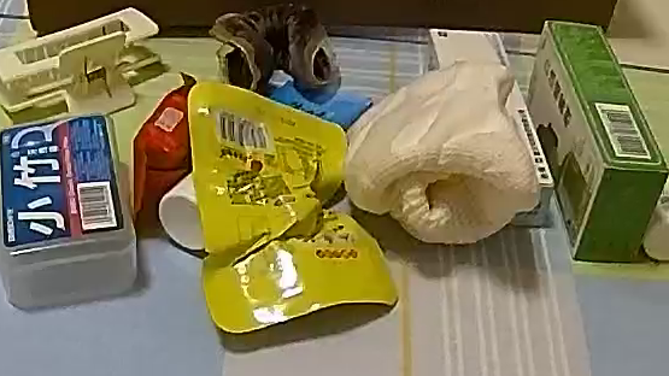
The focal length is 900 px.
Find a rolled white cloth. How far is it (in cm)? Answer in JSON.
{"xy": [444, 170], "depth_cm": 35.1}
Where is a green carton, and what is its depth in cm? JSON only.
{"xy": [600, 140], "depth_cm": 36.6}
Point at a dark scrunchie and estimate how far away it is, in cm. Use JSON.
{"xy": [275, 43], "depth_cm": 45.6}
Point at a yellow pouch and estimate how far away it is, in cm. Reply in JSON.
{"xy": [277, 206], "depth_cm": 36.1}
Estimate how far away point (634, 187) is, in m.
0.365
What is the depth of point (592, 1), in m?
0.497
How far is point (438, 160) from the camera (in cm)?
34.5
